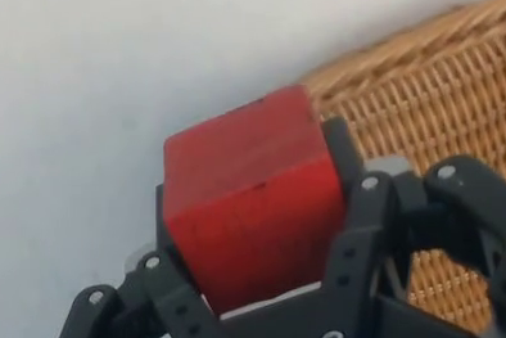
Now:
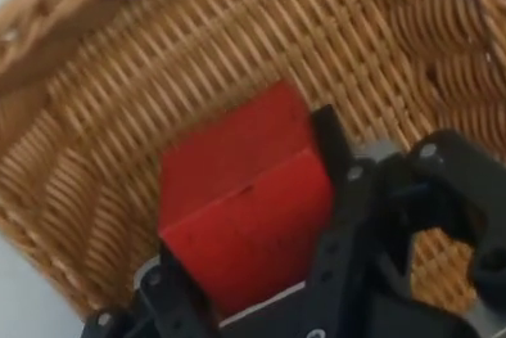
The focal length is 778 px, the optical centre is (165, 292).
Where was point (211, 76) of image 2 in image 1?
[387, 139]
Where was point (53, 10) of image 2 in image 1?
[334, 95]
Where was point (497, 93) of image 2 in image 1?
out of view
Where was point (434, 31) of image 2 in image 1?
out of view
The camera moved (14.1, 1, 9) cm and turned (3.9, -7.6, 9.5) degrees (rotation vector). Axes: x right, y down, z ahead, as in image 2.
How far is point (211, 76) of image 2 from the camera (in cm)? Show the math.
Match in image 1: (387, 139)
Lens distortion: small
Without the rotation = (387, 139) rotated by (-3.9, 7.6, -9.5) degrees = (474, 143)
Shift in x = 474 - 211 = 263 px
Pixels from centre = 474 - 165 = 309 px
Depth = (focal length * move right - pixels from centre * move ahead) / shift = (778 * 14.1 - 309 * 9) / 263 = (10969.8 - 2781) / 263 = 8188.8 / 263 = 31.1 cm
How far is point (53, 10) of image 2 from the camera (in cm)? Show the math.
Match in image 1: (334, 95)
Lens distortion: small
Without the rotation = (334, 95) rotated by (-3.9, 7.6, -9.5) degrees = (410, 110)
Shift in x = 410 - 53 = 357 px
Pixels from centre = 410 - 165 = 245 px
Depth = (focal length * move right - pixels from centre * move ahead) / shift = (778 * 14.1 - 245 * 9) / 357 = (10969.8 - 2205) / 357 = 8764.8 / 357 = 24.6 cm
